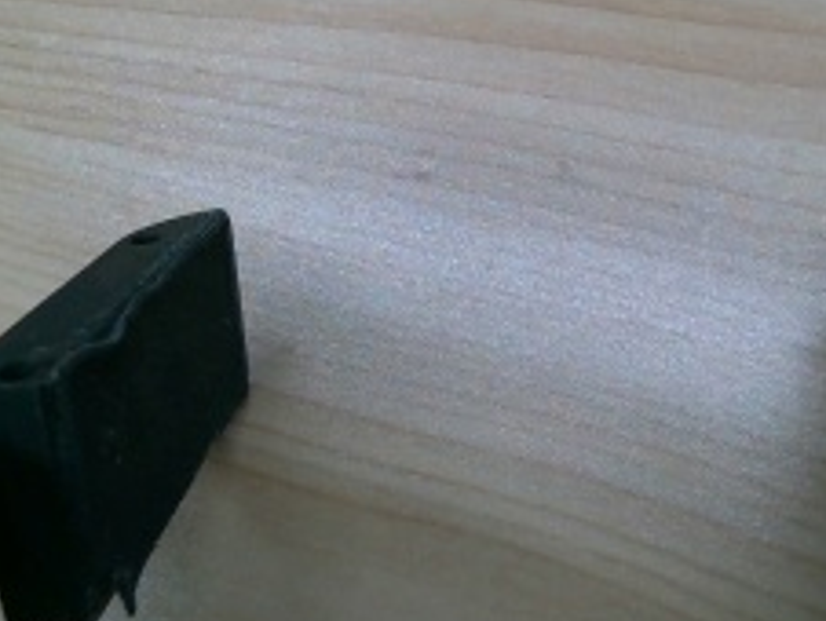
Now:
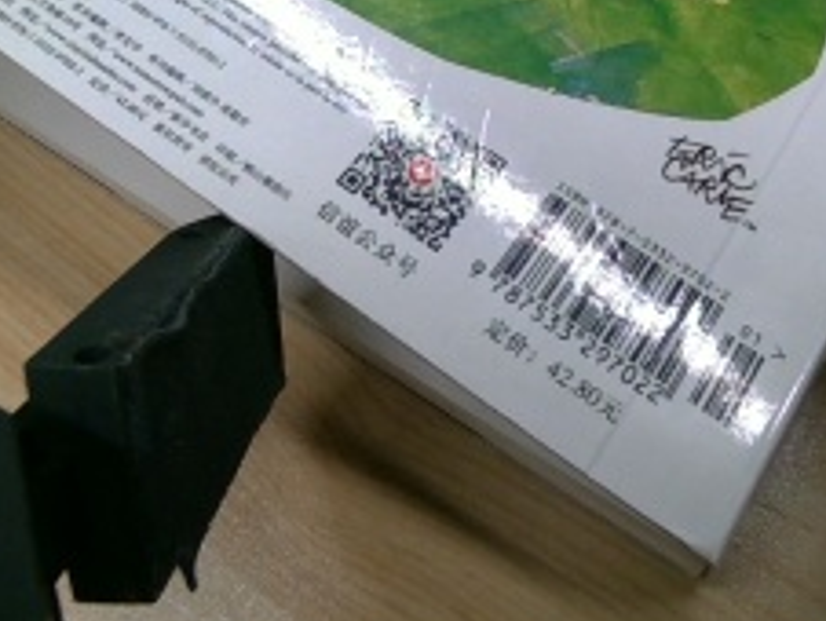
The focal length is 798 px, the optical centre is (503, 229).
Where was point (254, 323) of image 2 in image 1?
on the gripper
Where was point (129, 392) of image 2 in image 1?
on the gripper
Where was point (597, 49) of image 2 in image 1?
out of view
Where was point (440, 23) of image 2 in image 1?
out of view
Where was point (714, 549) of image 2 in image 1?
out of view
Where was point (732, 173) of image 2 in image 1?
out of view
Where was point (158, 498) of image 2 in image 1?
on the gripper
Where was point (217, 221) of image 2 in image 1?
on the gripper
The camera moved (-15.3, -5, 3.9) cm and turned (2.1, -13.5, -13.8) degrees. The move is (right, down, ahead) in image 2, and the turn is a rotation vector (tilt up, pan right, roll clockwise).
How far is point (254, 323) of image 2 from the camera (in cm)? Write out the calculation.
Match in image 1: it moves with the camera, so can't triangulate
Estimated depth ≈ 8.3 cm
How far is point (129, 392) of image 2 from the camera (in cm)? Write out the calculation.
Match in image 1: it moves with the camera, so can't triangulate
Estimated depth ≈ 6.0 cm
